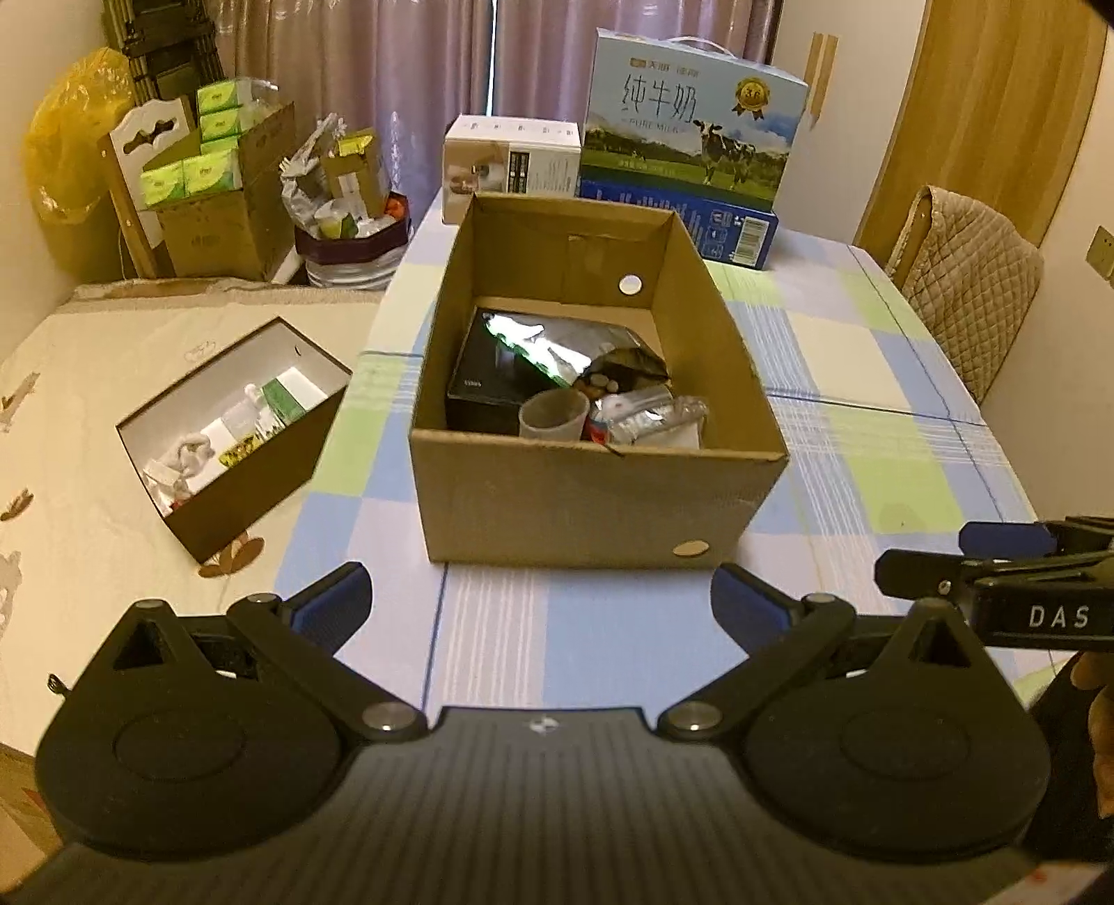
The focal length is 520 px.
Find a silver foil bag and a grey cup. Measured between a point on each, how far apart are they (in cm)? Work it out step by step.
Silver foil bag: at (558, 340), depth ≈ 37.6 cm
Grey cup: at (552, 415), depth ≈ 37.0 cm
Difference across the image ≈ 5.5 cm
Depth difference = 37.6 - 37.0 = 0.6 cm
Distance = sqrt(difference across the image^2 + depth difference^2) = sqrt(5.5^2 + 0.6^2) = 5.5 cm
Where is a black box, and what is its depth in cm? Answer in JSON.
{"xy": [480, 376], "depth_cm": 41.0}
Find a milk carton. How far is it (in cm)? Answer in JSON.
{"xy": [690, 134], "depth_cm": 55.2}
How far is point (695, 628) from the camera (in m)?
0.33
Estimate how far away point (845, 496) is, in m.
0.42
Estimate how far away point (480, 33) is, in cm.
118.3
